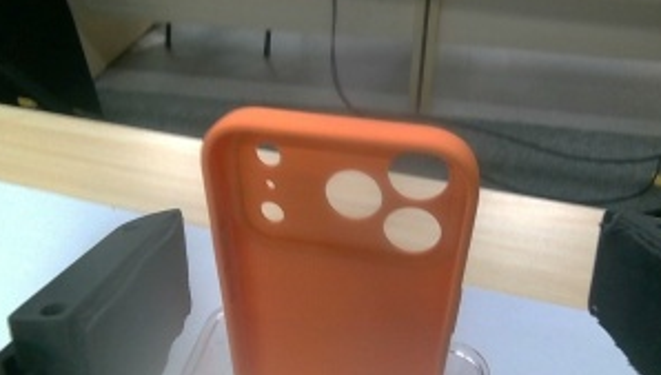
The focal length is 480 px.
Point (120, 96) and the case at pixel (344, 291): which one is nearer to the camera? the case at pixel (344, 291)
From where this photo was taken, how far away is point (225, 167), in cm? approx. 13.8 centimetres
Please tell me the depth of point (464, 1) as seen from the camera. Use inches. approx. 49.4 inches
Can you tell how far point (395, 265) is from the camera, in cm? approx. 14.5 centimetres
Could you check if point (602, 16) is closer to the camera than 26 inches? no
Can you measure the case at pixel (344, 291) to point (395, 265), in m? approx. 0.021 metres
